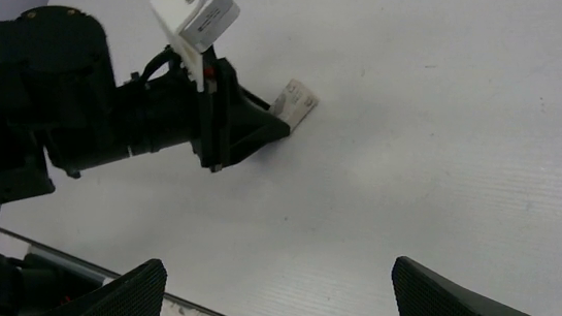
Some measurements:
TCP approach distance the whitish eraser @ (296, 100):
260 mm
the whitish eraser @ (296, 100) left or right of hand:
right
